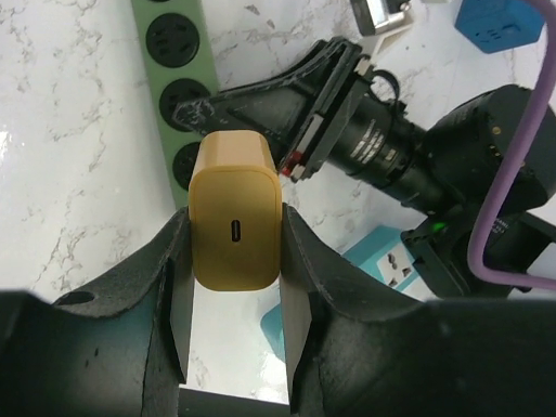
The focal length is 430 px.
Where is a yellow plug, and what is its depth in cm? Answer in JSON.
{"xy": [234, 191], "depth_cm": 12.7}
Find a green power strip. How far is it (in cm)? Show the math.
Position in the image: (175, 41)
Edges: (143, 55), (208, 42)
Span in pixels = sqrt((208 - 143)**2 + (55 - 42)**2) = 66 px
True span ~ 4.5 cm
Depth = focal length * true span / span in pixels = 430 * 4.5 / 66 = 29.3 cm
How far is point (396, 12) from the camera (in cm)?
26.8
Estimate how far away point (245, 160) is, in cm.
12.9
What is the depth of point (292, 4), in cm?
37.2
